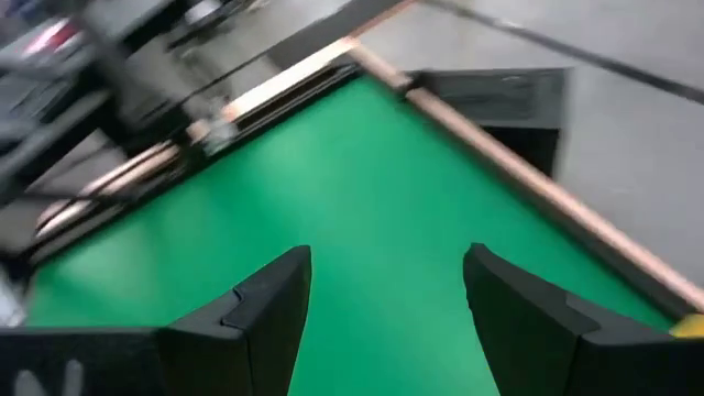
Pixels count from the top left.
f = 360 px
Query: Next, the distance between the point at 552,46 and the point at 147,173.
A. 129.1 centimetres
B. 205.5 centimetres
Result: B
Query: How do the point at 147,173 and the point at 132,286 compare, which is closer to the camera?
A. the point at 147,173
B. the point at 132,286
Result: B
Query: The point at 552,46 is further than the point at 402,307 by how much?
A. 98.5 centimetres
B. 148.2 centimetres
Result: B
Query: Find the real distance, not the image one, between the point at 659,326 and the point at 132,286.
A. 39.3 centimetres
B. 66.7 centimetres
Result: B
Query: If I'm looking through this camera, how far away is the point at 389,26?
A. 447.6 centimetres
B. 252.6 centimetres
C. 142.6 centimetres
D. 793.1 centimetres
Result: B
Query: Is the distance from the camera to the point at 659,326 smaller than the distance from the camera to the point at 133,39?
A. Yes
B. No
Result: A
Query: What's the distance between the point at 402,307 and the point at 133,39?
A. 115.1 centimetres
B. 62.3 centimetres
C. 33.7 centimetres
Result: B
